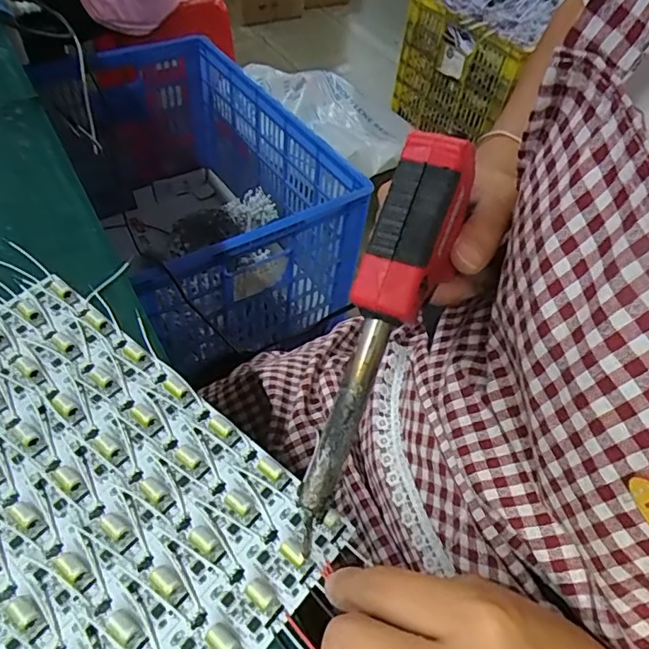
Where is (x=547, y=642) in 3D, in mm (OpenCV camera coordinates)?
(73, 103, 169)

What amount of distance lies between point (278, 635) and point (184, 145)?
130.7 cm

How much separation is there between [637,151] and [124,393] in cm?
25.8

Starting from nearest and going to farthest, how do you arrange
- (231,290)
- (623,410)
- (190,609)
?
1. (623,410)
2. (190,609)
3. (231,290)

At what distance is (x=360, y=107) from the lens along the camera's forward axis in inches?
59.66

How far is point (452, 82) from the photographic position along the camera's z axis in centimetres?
154.1

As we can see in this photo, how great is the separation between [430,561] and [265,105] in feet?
3.198

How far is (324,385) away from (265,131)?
2.835 ft

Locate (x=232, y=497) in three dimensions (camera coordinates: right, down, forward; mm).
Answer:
(-44, 83, 248)

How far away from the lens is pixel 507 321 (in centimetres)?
23.7

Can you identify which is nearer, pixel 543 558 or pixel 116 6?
pixel 543 558

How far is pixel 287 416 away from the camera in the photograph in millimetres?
416

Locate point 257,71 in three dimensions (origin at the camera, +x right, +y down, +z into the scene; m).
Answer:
(-0.157, -0.594, 1.219)

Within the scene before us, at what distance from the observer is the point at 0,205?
1.212ft

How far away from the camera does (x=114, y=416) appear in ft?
0.906

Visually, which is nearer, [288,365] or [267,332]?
[288,365]

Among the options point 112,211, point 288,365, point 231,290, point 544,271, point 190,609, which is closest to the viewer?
point 544,271

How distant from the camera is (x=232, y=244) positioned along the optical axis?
30.98 inches

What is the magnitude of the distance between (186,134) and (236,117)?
0.662ft

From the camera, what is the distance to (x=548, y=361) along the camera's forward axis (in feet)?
0.668

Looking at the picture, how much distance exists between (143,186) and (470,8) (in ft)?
3.272

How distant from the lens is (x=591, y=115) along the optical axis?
0.191 m

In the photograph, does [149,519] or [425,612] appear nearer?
[425,612]
